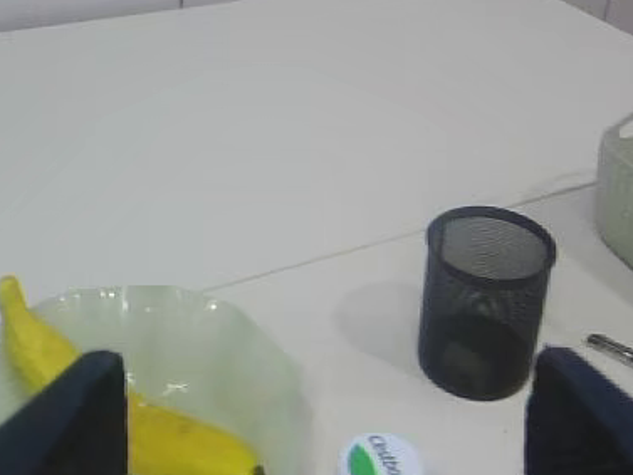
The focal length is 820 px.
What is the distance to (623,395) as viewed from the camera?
4.07 inches

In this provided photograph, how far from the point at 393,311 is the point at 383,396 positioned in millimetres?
89

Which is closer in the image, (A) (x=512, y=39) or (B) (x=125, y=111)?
(B) (x=125, y=111)

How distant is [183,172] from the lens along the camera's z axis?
79.0cm

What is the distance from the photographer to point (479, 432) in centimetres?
54.5

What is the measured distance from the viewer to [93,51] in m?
1.013

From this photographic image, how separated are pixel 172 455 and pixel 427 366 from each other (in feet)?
0.632

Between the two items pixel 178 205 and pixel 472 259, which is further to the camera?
pixel 178 205

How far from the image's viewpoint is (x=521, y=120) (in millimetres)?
893

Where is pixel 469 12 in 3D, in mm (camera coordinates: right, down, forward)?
(214, -315, 1142)

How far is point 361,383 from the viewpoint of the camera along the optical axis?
1.890 feet

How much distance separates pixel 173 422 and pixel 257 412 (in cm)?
5.3

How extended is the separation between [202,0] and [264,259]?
589 mm

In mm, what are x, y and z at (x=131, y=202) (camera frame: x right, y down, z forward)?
(-168, -32, 747)

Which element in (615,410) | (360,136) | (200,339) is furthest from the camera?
(360,136)

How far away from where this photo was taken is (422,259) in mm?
691

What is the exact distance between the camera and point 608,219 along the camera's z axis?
0.690 meters

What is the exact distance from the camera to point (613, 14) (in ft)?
5.023

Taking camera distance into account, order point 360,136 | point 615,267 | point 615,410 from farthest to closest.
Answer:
point 360,136 > point 615,267 > point 615,410

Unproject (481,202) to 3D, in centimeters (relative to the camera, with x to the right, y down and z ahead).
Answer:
(15.2, -3.3, 76.2)

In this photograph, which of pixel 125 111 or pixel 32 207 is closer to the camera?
pixel 32 207

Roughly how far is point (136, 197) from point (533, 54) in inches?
21.73
